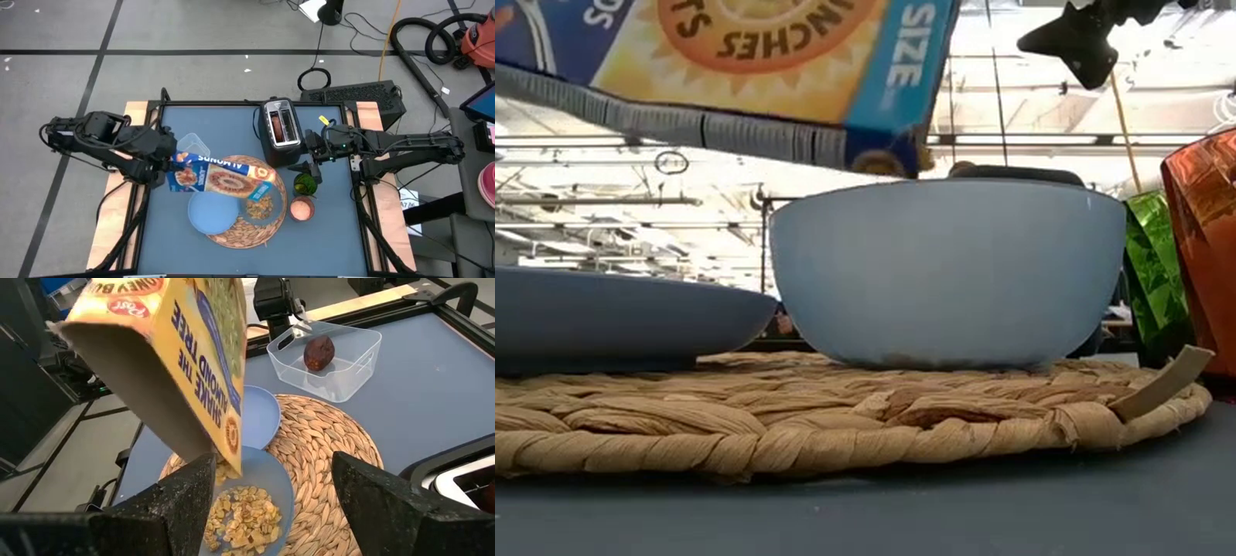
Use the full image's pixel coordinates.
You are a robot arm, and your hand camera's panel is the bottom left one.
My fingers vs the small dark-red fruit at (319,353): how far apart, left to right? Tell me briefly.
Looks like 132 mm to the right.
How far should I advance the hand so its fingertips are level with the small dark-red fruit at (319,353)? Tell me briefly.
Approximately 429 mm.
